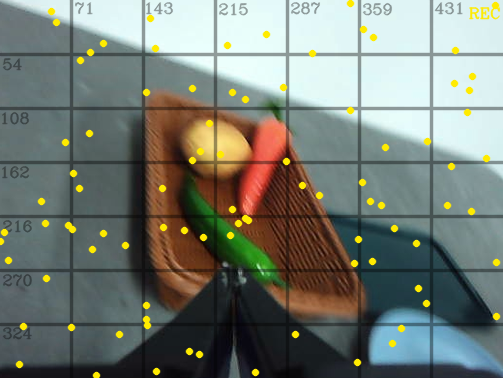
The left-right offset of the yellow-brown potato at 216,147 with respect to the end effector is 0.8 inches to the left.
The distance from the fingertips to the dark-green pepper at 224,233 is 10.9 inches.
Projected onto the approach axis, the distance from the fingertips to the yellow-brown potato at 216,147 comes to 13.9 inches.
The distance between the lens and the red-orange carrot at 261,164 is 20.2 inches.
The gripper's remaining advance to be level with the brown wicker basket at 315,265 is 10.4 inches.
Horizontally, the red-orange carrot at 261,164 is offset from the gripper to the right.
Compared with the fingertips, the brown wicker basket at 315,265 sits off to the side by 3.2 inches to the right.
